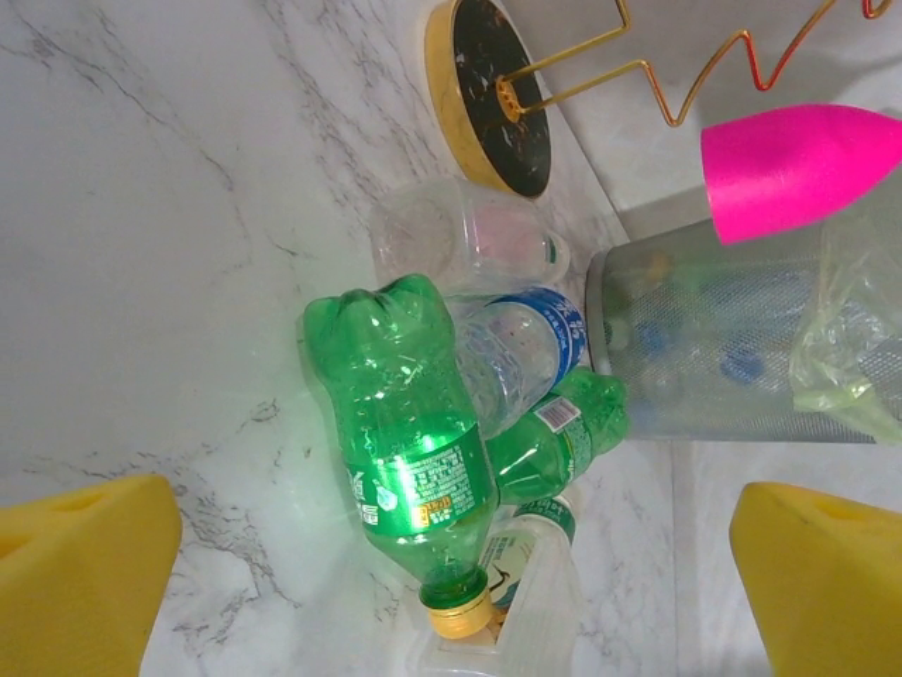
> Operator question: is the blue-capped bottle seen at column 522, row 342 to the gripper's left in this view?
nope
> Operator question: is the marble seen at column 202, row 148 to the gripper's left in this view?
yep
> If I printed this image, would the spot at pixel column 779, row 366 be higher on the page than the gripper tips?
yep
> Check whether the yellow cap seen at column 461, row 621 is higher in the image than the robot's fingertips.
nope
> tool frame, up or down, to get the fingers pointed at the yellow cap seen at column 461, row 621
down
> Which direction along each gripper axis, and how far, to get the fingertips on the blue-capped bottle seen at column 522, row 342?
right: 3.4 centimeters, down: 7.4 centimeters and forward: 18.5 centimeters
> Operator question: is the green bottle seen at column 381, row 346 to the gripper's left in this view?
yep
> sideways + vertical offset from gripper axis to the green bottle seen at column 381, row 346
left: 3.0 centimeters and down: 3.7 centimeters
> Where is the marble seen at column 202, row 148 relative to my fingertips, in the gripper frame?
left: 9.9 centimeters, up: 3.1 centimeters and forward: 15.0 centimeters
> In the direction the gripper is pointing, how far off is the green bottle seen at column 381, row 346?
11.7 centimeters
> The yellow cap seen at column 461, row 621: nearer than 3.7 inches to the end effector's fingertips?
nope
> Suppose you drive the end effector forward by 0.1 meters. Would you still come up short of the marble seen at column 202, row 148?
yep
